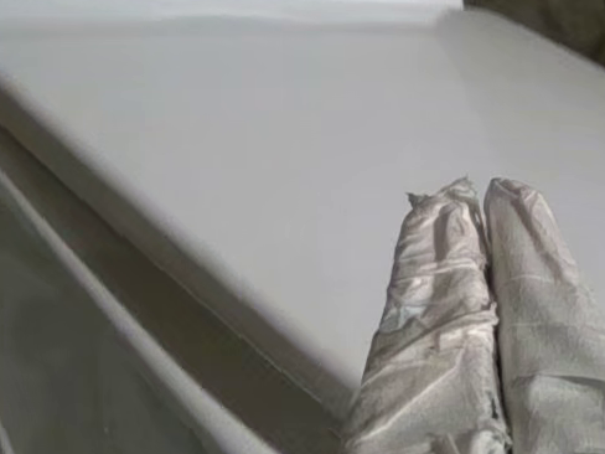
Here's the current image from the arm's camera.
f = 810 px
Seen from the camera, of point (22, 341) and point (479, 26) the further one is point (479, 26).
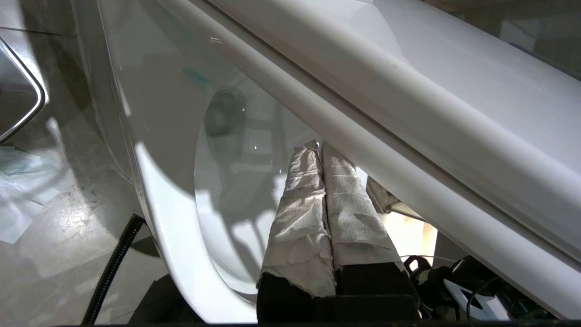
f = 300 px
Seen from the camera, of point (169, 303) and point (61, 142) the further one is point (169, 303).
